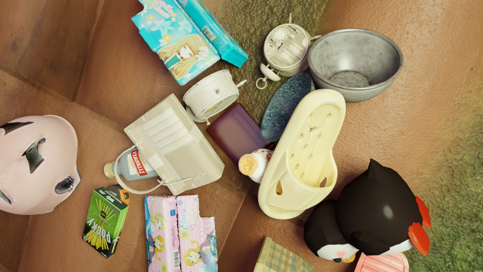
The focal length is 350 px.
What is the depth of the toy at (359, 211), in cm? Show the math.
Edges: (304, 225), (431, 224)
Physical size parallel to the image plane ≈ 20.4 cm
Size in pixels = √((431 − 304)² + (225 − 224)²) = 127 px
Distance = focal length × physical size / size in pixels = 350 × 20.4 / 127 = 56.2 cm
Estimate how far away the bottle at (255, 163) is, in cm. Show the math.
Edges: (268, 149), (254, 181)
Physical size parallel to the image plane ≈ 6.3 cm
Size in pixels = √((268 − 254)² + (181 − 149)²) = 35 px
Distance = focal length × physical size / size in pixels = 350 × 6.3 / 35 = 63.0 cm
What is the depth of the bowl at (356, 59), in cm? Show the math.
Edges: (308, 63), (404, 63)
Physical size parallel to the image plane ≈ 15.7 cm
Size in pixels = 404 − 308 = 96 px
Distance = focal length × physical size / size in pixels = 350 × 15.7 / 96 = 57.2 cm
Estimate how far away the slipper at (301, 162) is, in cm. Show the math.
Edges: (339, 92), (278, 219)
Physical size parallel to the image plane ≈ 22.4 cm
Size in pixels = √((339 − 278)² + (219 − 92)²) = 141 px
Distance = focal length × physical size / size in pixels = 350 × 22.4 / 141 = 55.6 cm
